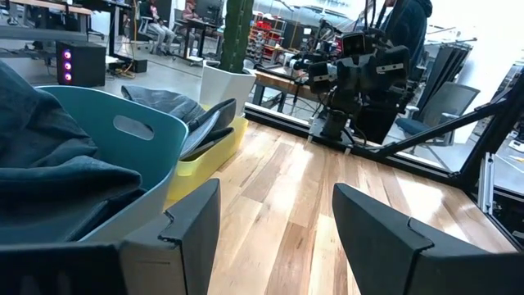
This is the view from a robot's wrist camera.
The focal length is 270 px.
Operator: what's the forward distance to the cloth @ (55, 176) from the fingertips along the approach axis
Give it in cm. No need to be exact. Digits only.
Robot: 9
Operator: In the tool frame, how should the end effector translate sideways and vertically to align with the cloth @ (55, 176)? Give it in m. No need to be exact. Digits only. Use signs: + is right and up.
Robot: [-0.18, -0.04]
